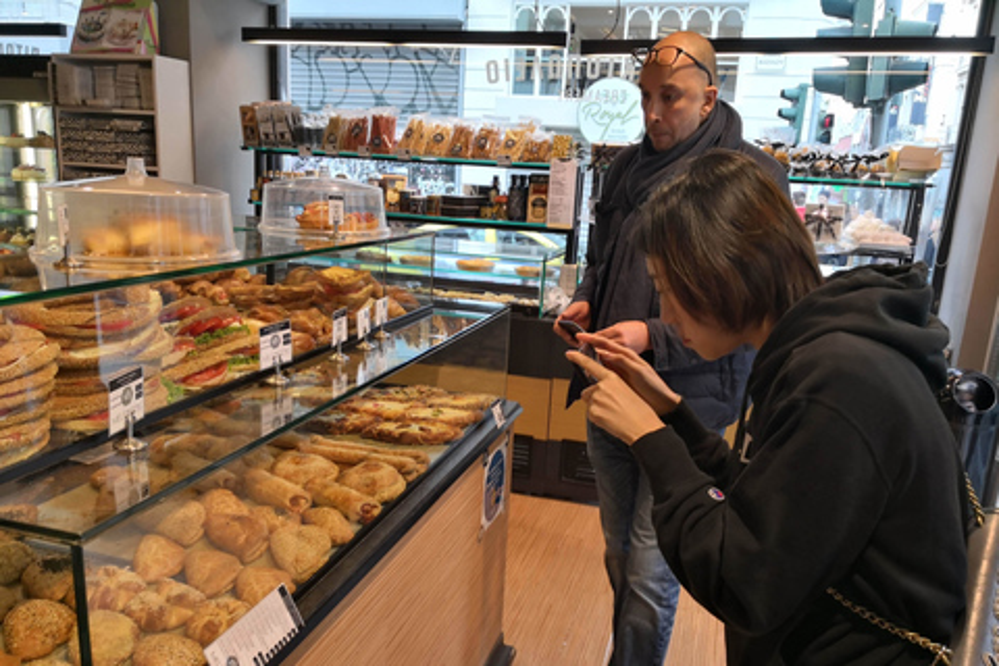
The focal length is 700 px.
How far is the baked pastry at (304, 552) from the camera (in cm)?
127.9
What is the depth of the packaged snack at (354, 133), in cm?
402.7
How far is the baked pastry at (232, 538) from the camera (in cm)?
124.0
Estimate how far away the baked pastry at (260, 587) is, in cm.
115.1
